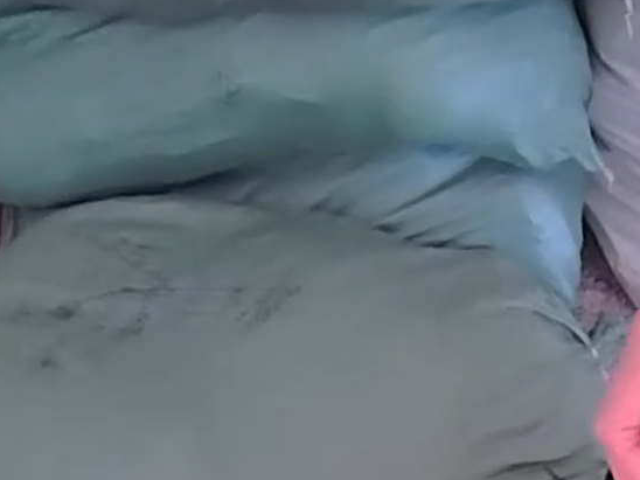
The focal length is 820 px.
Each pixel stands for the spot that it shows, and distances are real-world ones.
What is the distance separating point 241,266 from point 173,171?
20.7 cm

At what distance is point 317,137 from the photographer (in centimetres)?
113.0

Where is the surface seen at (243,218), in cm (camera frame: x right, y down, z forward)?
(-9.7, -2.9, 111.9)

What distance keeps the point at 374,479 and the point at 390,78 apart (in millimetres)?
500

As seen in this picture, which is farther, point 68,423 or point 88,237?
point 88,237

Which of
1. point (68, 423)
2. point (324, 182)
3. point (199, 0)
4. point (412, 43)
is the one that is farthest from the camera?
point (324, 182)

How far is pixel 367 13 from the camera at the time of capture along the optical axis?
100.6 cm

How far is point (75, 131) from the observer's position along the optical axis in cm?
106.5

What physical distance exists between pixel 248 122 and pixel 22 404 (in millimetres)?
430

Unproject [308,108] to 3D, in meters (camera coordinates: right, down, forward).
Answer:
(-0.011, -0.171, 1.073)

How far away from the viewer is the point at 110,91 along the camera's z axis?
1.033 metres

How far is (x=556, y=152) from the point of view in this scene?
3.715 feet

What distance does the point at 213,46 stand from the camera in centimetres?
100.6

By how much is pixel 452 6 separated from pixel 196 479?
0.632 meters

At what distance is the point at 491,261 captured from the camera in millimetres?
1202

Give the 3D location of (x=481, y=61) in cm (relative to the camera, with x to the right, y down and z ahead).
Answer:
(21.8, -24.1, 108.2)

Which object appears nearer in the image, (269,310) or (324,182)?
(269,310)

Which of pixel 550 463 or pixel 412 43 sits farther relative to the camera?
pixel 412 43

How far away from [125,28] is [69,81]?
0.307 ft

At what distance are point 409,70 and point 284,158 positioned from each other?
0.220 metres

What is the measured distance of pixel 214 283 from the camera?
3.250ft

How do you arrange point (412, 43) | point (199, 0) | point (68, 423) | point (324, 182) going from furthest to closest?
1. point (324, 182)
2. point (412, 43)
3. point (199, 0)
4. point (68, 423)

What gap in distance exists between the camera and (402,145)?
1.109m
